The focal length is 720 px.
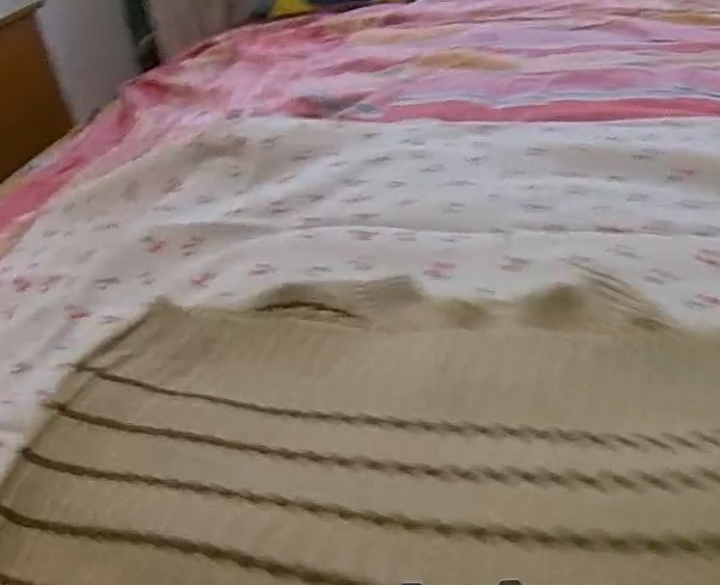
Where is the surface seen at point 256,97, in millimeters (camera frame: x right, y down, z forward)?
(-127, -237, 847)

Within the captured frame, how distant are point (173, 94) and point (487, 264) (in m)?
0.744

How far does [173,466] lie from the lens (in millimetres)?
273

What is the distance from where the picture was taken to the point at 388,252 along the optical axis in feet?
1.482

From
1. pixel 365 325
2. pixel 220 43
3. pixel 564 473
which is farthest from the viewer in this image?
pixel 220 43

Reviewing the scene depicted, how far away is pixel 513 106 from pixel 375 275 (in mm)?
284

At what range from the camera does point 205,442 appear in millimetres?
287

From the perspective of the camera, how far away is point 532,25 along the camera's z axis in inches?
34.42

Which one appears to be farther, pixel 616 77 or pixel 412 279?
pixel 616 77

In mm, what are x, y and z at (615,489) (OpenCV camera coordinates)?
(85, 64, 223)

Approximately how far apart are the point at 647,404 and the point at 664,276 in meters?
0.123

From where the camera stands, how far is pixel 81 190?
26.49 inches

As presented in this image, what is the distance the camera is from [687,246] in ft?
1.266

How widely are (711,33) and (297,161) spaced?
517 millimetres

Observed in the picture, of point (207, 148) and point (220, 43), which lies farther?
point (220, 43)

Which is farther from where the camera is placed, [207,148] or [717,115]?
[207,148]

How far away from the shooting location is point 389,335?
13.57 inches

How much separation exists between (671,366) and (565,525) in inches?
4.25

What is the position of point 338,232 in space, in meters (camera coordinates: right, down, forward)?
(-0.014, -0.040, 0.480)

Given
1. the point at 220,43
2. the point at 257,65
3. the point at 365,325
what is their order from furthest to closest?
the point at 220,43
the point at 257,65
the point at 365,325

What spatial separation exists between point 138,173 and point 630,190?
16.95 inches

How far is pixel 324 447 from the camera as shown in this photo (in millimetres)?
274

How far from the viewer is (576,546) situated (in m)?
0.206
